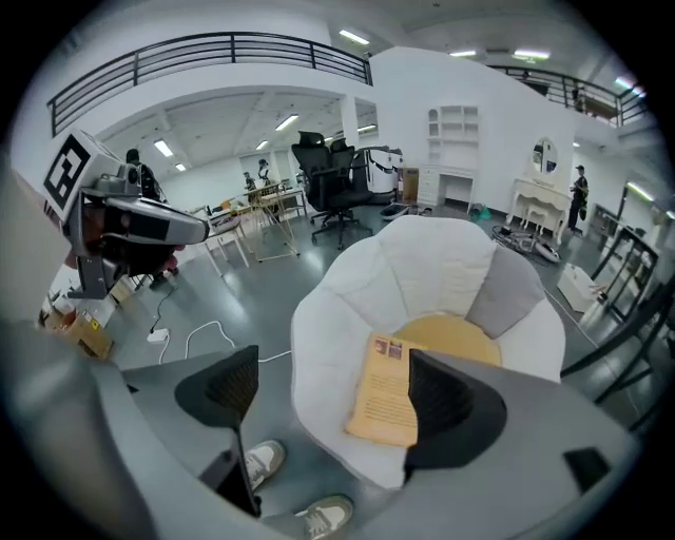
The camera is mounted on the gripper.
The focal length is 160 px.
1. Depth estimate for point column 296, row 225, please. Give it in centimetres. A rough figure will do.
It's 232 centimetres away.
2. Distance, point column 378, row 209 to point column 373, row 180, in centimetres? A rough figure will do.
About 55 centimetres, straight-line.
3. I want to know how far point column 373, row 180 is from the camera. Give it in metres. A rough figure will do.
Maybe 2.50 metres.
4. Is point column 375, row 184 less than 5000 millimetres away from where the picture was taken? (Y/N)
Y
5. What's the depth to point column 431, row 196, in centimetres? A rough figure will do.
That's 245 centimetres.
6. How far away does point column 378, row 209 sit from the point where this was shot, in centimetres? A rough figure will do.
Point column 378, row 209 sits about 247 centimetres away.
